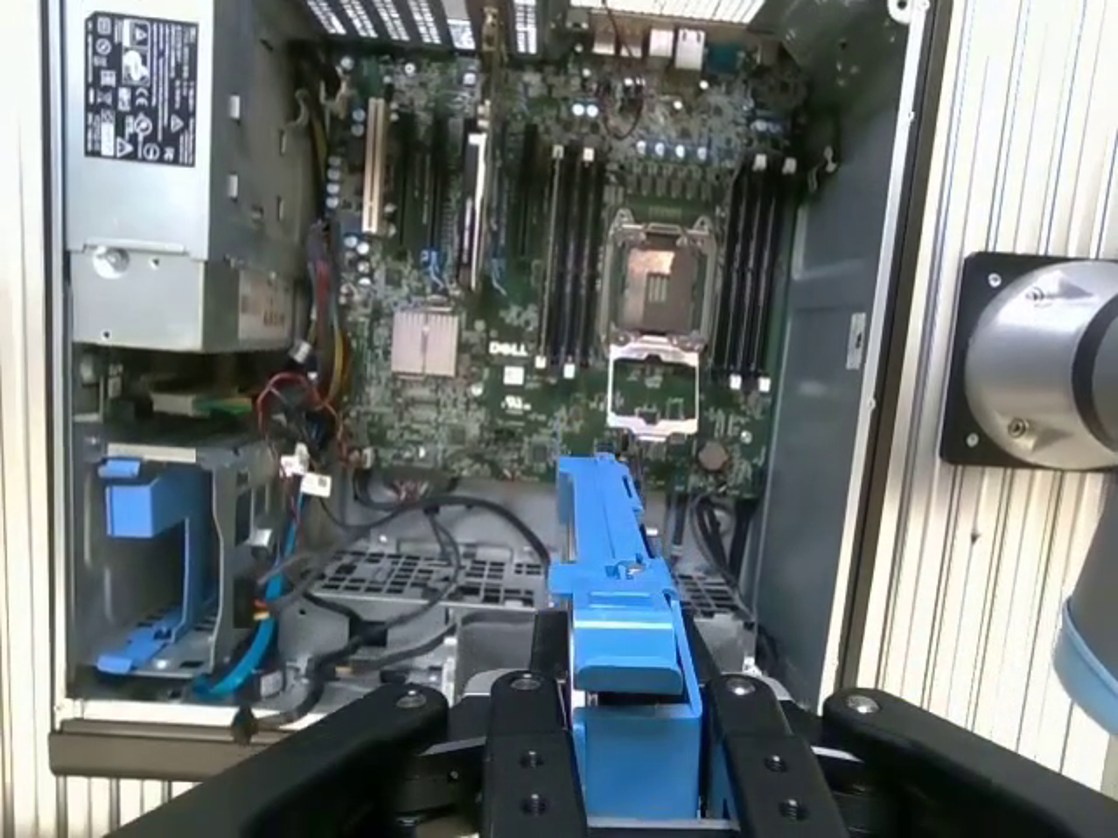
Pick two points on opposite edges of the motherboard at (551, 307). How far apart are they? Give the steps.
Physical size ~ 29.4 cm
Opposite edges: (539, 479), (570, 54)
Apparent size = sqrt((570 - 539)**2 + (479 - 54)**2) = 426 px
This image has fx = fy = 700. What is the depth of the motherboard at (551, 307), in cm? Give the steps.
Distance = focal length * physical size / apparent size = 700 * 29.4 / 426 = 48.3 cm
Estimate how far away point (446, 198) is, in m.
0.47
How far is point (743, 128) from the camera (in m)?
0.48
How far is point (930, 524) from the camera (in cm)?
54.9
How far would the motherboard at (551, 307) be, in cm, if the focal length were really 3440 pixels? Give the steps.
Distance = focal length * physical size / apparent size = 3440 * 29.4 / 426 = 237.4 cm
